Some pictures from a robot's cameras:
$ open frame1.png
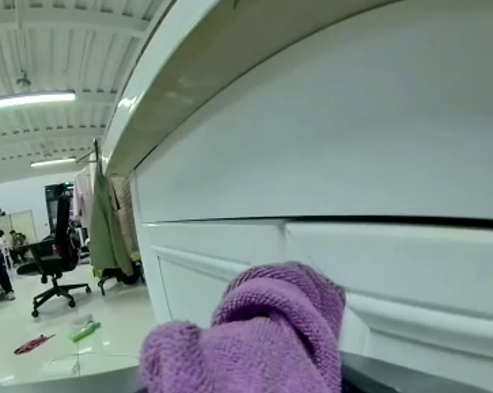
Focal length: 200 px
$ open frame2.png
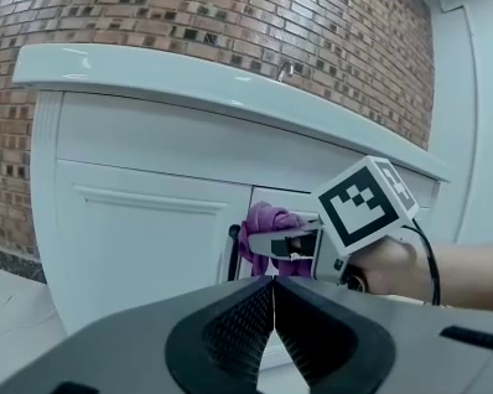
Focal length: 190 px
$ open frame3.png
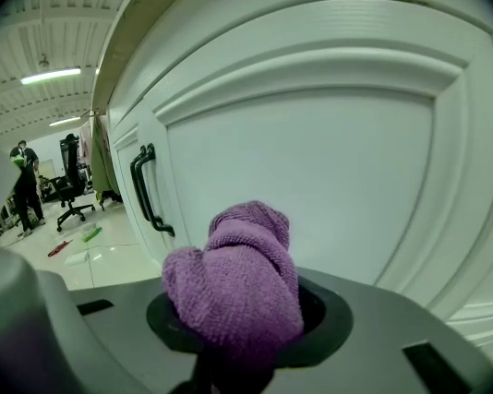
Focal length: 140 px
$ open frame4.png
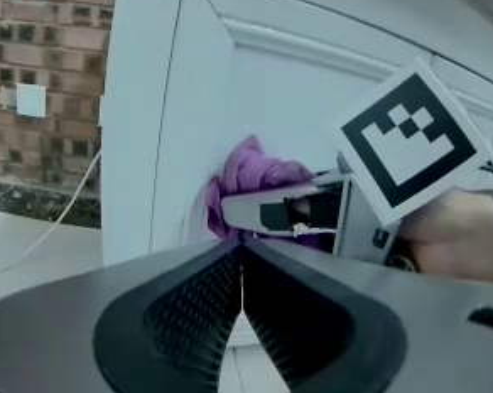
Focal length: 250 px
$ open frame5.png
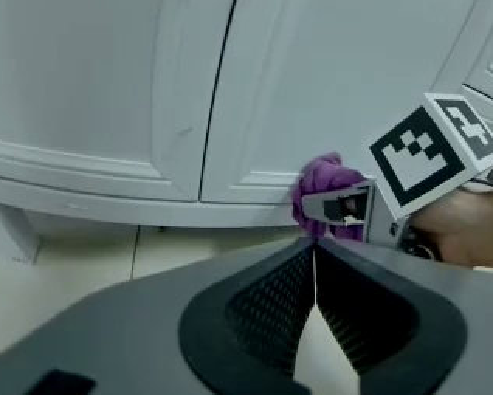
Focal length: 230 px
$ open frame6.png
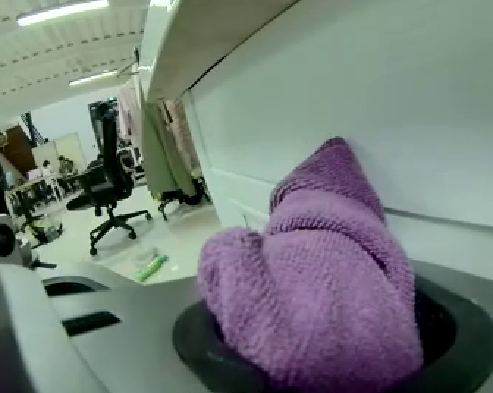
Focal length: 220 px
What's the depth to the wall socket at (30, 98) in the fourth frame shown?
0.520 m
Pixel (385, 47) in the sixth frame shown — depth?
0.046 m
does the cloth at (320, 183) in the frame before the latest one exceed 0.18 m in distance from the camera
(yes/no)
Yes
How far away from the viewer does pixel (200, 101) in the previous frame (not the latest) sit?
0.189 m
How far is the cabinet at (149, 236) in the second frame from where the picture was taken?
0.262 m
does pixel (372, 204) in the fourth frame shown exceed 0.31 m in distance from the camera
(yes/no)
No
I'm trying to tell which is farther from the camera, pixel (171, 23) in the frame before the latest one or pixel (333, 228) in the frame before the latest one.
Pixel (333, 228) in the frame before the latest one
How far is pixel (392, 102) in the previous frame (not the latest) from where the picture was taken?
0.209 m
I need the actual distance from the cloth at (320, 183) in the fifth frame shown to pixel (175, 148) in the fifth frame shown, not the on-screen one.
0.150 m
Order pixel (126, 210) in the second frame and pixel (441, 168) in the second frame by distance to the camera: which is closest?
Pixel (126, 210) in the second frame
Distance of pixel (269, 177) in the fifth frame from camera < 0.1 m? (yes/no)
No
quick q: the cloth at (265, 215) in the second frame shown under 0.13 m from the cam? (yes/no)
No
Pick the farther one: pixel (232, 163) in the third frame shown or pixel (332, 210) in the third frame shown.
Pixel (232, 163) in the third frame shown
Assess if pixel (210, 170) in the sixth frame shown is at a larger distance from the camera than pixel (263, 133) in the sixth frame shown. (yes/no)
Yes
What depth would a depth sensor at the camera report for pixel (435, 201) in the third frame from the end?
0.129 m
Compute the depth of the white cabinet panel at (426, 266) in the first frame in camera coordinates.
0.054 m
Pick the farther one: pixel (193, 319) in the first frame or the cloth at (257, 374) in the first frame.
Pixel (193, 319) in the first frame
